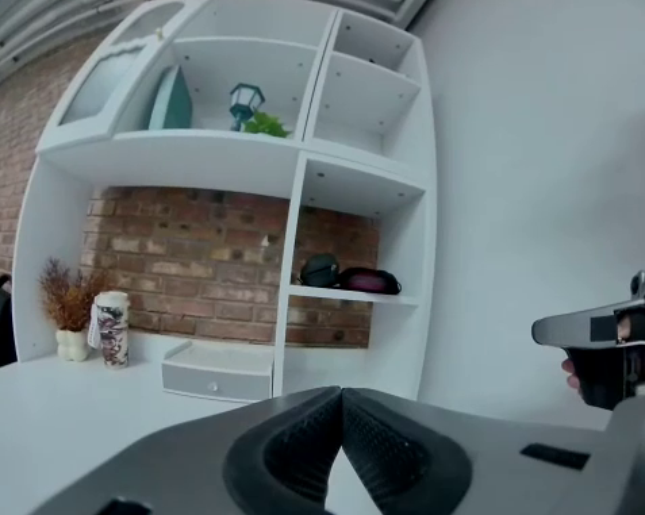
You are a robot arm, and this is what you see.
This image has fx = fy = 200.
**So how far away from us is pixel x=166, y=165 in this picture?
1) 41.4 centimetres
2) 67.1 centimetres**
1

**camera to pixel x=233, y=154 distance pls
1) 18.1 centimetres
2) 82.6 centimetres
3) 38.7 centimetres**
3

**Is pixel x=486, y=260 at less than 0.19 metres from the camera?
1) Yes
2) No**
2

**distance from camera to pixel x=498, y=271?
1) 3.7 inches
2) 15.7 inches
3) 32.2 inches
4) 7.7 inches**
2

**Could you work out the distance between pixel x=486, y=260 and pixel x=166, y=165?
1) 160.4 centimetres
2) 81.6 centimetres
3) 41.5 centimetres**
2

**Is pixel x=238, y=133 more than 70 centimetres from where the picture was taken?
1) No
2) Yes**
1

